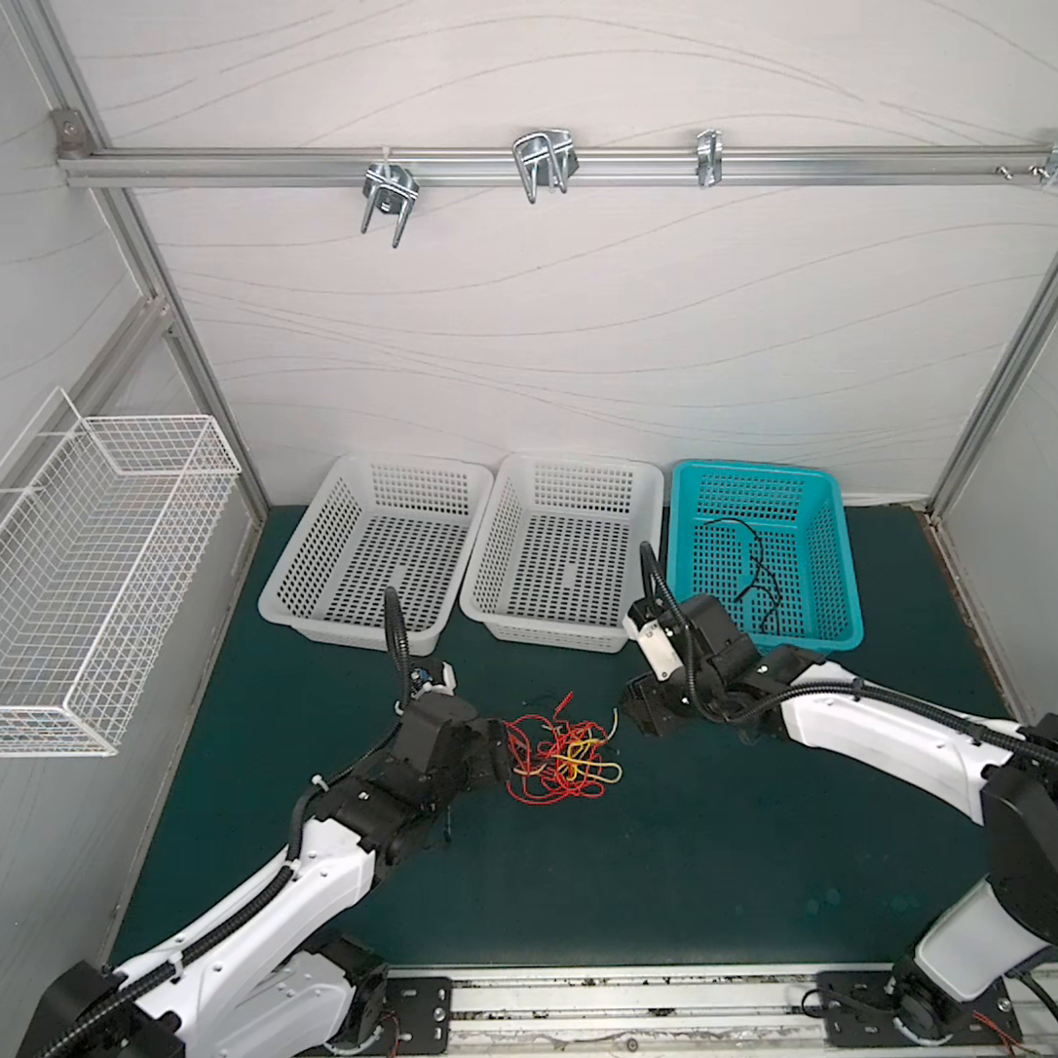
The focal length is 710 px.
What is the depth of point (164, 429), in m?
0.782
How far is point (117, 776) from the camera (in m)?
0.884
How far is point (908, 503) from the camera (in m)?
1.279
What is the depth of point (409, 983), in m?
0.768
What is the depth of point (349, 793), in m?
0.611
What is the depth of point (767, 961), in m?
0.795
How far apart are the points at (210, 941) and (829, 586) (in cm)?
88.5
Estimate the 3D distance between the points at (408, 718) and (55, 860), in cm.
46.9
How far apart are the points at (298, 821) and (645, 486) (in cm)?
77.7
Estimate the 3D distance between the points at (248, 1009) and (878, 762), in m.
0.527
